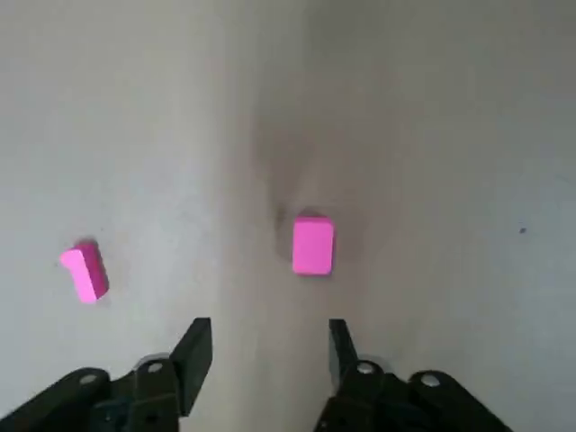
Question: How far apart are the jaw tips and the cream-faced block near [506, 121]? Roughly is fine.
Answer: no cream-faced block visible

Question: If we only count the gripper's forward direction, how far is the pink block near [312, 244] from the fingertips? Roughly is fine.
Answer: 6 centimeters

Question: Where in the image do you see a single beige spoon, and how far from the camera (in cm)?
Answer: not in view

